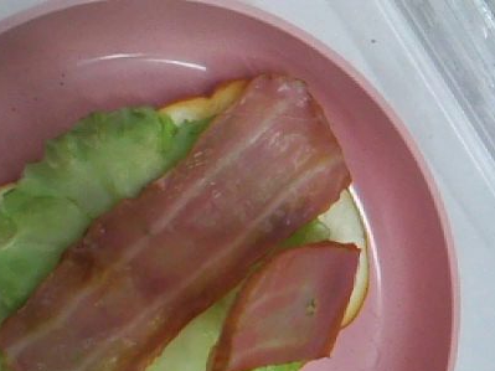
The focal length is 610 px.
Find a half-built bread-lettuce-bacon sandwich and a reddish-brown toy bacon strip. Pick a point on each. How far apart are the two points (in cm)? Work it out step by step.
Half-built bread-lettuce-bacon sandwich: pixel (97, 272), depth ≈ 18.7 cm
Reddish-brown toy bacon strip: pixel (154, 261), depth ≈ 19.1 cm
Offset across the image ≈ 1.7 cm
Depth offset = 19.1 − 18.7 = 0.4 cm
Distance = √(offset across the image² + depth offset²) = √(1.7² + 0.4²) = 1.7 cm
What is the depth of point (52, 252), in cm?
18.6
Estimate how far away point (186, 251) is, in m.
0.194
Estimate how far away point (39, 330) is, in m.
0.181
